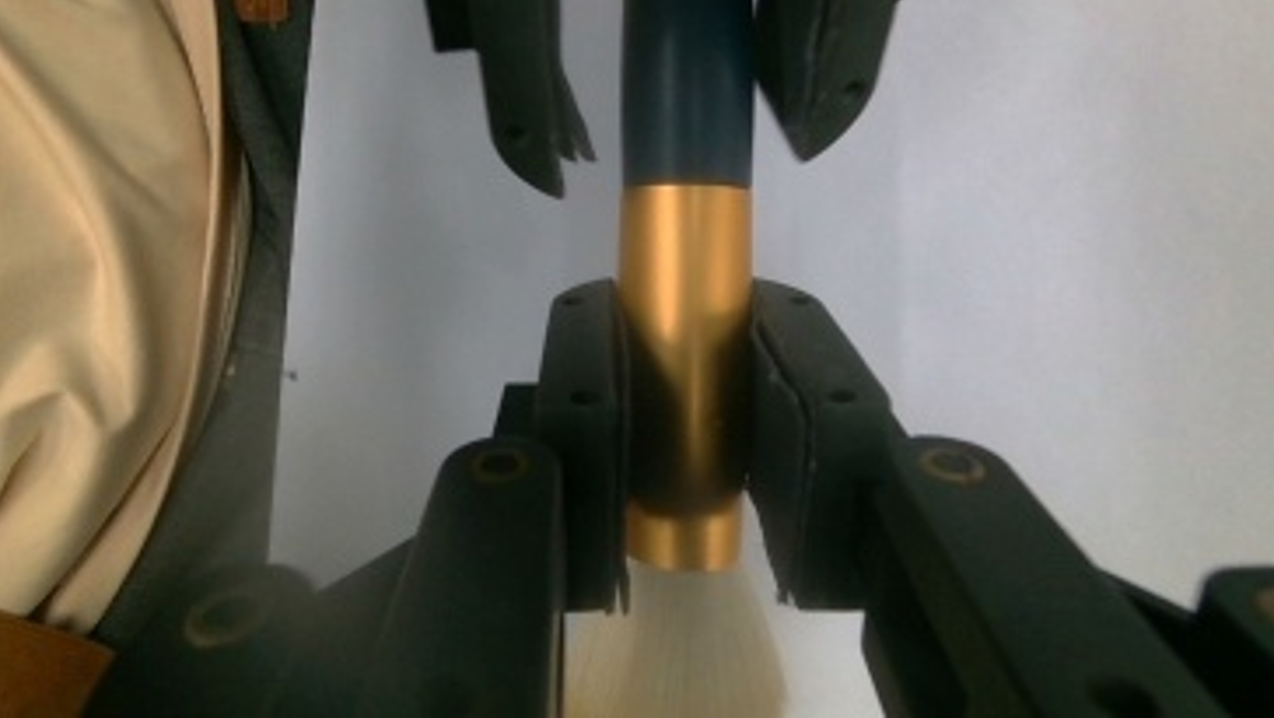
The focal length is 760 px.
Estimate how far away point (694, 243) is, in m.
0.081
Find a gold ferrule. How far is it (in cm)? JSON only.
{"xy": [687, 222], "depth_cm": 8.1}
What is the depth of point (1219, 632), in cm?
5.3
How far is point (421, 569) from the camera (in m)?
0.052
